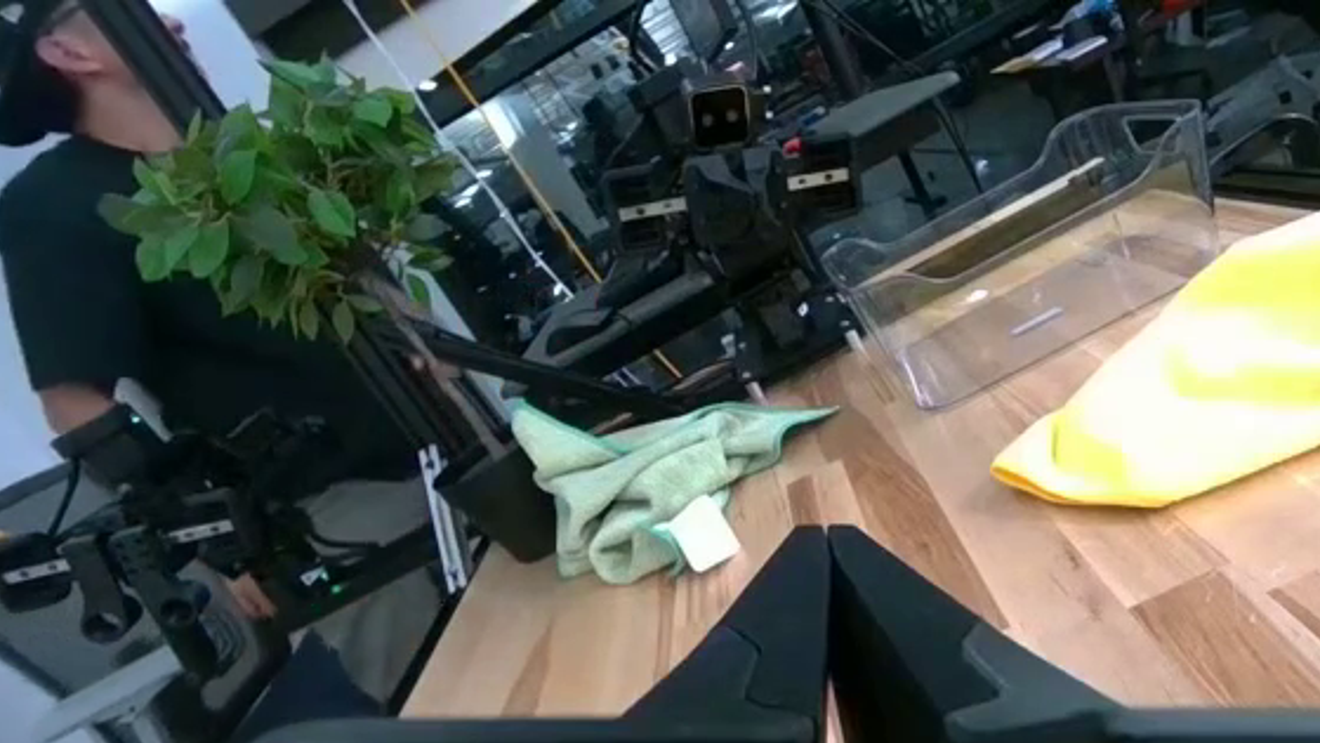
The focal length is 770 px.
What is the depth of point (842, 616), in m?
0.088
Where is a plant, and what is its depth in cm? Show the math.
Position in the image: (288, 175)
Opposite edges: (203, 282), (418, 121)
Apparent span = sqrt((418 - 203)^2 + (282 - 121)^2) = 269 px
True span ≈ 19.4 cm
Depth = focal length * true span / apparent span = 770 * 19.4 / 269 = 55.5 cm
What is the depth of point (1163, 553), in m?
0.330
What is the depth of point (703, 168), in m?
0.567
